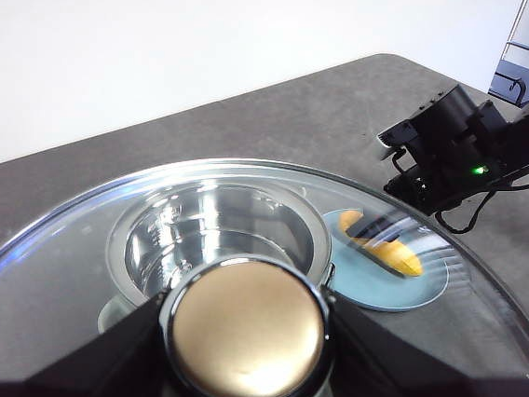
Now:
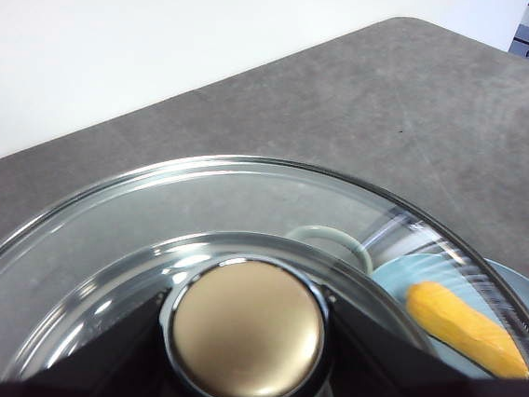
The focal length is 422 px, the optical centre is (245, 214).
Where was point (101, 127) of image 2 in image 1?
[149, 123]
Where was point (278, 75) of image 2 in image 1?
[280, 93]
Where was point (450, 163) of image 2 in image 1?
hidden
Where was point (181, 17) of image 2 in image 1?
[210, 48]
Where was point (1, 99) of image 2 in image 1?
[86, 98]
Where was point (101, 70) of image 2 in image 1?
[152, 83]
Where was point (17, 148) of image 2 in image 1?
[91, 134]
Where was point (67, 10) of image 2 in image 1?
[135, 42]
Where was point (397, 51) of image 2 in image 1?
[374, 79]
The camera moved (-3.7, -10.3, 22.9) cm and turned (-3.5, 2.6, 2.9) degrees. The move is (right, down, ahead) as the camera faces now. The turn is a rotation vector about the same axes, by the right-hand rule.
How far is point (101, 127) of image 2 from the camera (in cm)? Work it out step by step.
Match in image 1: (149, 123)
Lens distortion: small
Corrected for the turn = (149, 123) rotated by (3.5, -2.6, -2.9) degrees = (122, 100)
Parallax in y = 100 - 127 = -27 px
Pixels from centre = 100 - 214 = -114 px
Depth = (focal length * move down - pixels from centre * move ahead) / parallax = (422 * (-10.3) - (-114) * 22.9) / (-27) = (-4346.6 - (-2610.6)) / (-27) = -1736 / (-27) = 64.3 cm
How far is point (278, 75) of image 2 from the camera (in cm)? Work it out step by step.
Match in image 1: (280, 93)
Lens distortion: small
Corrected for the turn = (280, 93) rotated by (3.5, -2.6, -2.9) degrees = (254, 64)
Parallax in x = 254 - 278 = -24 px
Pixels from centre = 254 - 245 = 9 px
Depth = (focal length * move right - pixels from centre * move ahead) / parallax = (422 * (-3.7) - 9 * 22.9) / (-24) = (-1561.4 - 206.1) / (-24) = -1767.5 / (-24) = 73.6 cm
